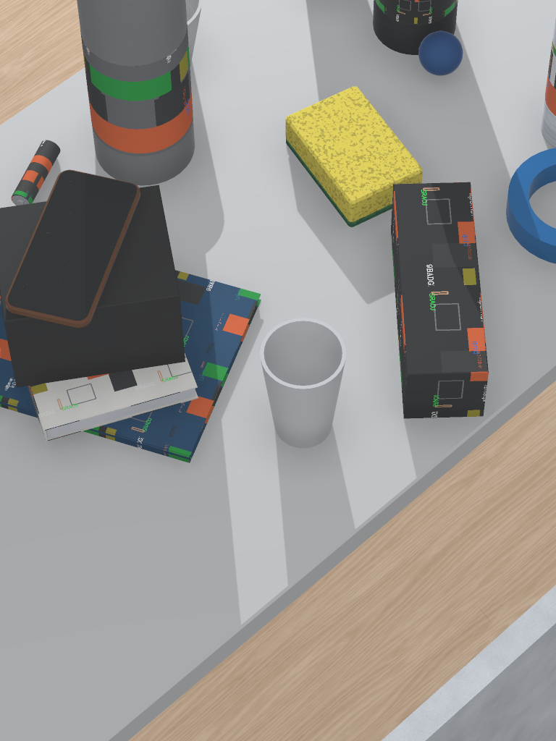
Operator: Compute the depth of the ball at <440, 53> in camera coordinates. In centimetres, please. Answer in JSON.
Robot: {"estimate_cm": 199}
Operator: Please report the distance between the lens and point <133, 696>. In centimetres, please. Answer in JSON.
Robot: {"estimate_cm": 168}
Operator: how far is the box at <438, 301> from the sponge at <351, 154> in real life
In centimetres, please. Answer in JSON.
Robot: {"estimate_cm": 19}
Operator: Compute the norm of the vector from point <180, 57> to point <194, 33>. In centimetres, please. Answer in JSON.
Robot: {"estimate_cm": 14}
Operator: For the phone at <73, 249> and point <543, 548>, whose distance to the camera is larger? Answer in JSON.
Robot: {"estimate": "point <543, 548>"}
